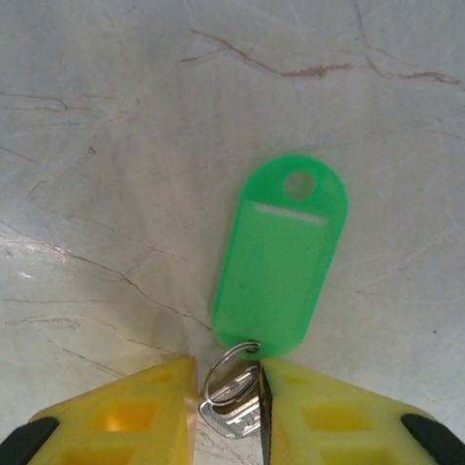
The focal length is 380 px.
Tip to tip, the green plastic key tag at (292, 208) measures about 45mm.
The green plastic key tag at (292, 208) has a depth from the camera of 80mm.
